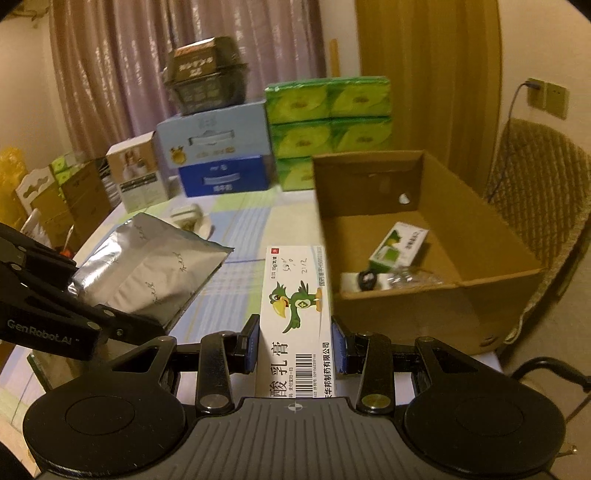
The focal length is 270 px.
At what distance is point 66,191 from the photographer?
91.6 centimetres

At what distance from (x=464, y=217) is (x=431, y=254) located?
9.3 centimetres

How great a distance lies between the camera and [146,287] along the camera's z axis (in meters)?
0.177

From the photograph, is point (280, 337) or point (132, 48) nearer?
point (280, 337)

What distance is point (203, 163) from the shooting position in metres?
0.610

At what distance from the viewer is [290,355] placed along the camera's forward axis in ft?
0.385

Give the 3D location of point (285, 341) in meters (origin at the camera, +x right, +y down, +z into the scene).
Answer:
(-0.004, 0.039, 0.122)

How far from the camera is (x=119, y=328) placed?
148mm

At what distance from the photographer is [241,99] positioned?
0.550 meters

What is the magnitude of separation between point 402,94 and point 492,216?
573 millimetres

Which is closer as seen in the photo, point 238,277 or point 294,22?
point 238,277

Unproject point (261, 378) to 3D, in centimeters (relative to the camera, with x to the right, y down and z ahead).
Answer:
(-1.4, 5.4, 11.2)

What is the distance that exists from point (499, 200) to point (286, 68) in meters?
1.207

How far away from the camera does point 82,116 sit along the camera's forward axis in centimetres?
129.9

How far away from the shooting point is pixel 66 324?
0.101 metres

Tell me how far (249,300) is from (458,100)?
82.2cm

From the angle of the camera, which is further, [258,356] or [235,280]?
[235,280]

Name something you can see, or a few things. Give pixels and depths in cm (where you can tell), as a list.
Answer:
- padded chair (539,199)
- green bird (295,310): 13.2 cm
- small green-white carton (399,243): 38.5 cm
- cardboard box (480,221): 28.7 cm
